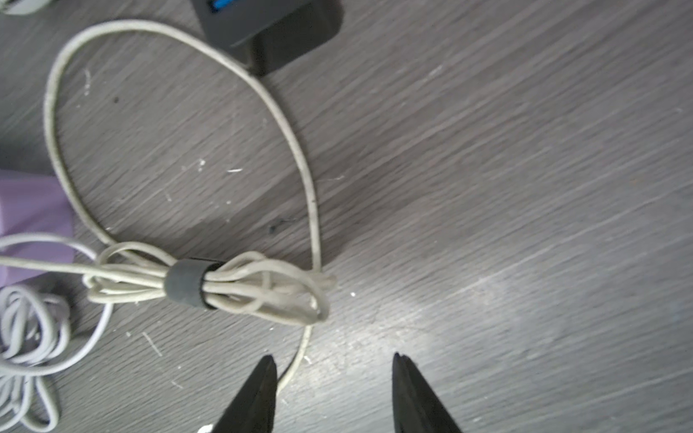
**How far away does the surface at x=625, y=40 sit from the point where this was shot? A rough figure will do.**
About 10 cm

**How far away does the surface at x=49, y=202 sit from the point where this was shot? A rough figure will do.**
About 14 cm

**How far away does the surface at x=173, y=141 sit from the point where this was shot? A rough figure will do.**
About 14 cm

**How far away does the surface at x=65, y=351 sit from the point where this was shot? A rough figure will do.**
About 18 cm

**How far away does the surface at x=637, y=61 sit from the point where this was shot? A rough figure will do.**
About 10 cm

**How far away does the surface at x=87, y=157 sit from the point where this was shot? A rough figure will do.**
About 15 cm

